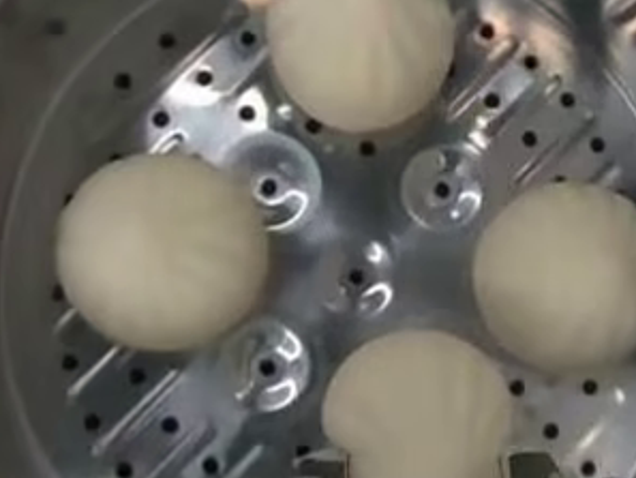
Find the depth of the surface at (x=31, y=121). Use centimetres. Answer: 29.6
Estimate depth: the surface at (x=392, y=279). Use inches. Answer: 11.4
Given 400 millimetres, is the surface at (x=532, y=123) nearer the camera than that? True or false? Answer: True.
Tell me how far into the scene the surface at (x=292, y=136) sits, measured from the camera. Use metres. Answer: 0.301
